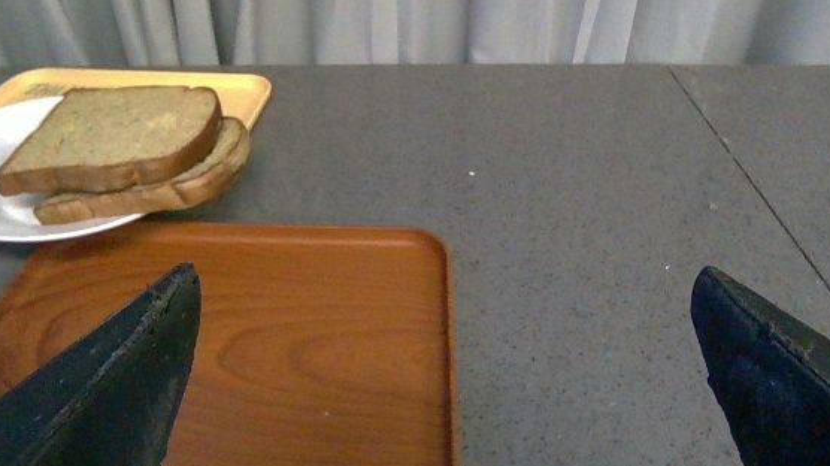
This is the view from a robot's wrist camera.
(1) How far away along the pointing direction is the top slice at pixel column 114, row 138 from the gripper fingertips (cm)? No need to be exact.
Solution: It's 32 centimeters.
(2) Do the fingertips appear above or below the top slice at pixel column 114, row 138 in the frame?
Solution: In the frame, the fingertips are below the top slice at pixel column 114, row 138.
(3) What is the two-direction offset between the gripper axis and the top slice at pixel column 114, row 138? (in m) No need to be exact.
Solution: It's 0.22 meters left and 0.15 meters down in the gripper's frame.
